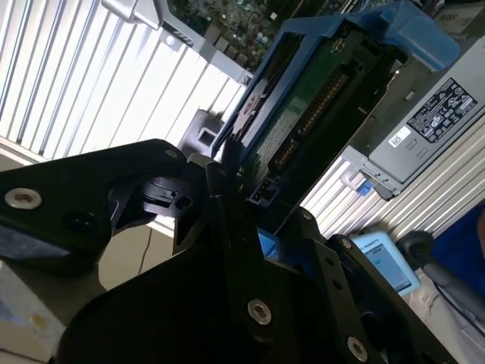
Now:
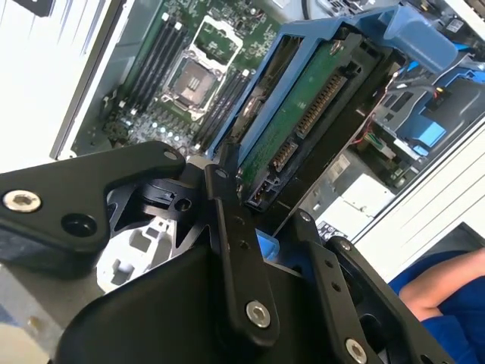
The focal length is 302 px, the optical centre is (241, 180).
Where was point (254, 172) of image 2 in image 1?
moved
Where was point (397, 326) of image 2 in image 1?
on the gripper
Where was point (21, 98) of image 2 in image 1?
out of view
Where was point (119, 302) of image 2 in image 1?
on the gripper
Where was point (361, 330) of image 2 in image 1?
on the gripper
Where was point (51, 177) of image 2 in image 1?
on the gripper
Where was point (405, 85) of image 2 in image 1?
out of view
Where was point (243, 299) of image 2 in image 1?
on the gripper
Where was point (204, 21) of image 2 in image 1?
out of view
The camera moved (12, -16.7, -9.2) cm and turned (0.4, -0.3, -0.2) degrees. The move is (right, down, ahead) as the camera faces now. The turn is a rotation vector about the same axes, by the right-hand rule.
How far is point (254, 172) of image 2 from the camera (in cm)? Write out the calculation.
In image 1: it moved, so can't triangulate
Depth by eye ≈ 13.6 cm
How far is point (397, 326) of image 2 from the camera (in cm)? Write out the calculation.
In image 1: it moves with the camera, so can't triangulate
Depth by eye ≈ 9.0 cm
